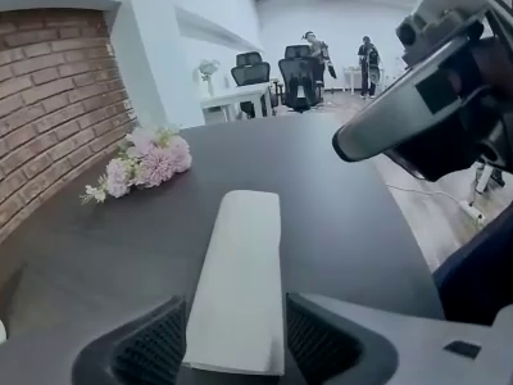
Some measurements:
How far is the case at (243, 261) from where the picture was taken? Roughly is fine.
14cm

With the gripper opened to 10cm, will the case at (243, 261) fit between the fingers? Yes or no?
yes

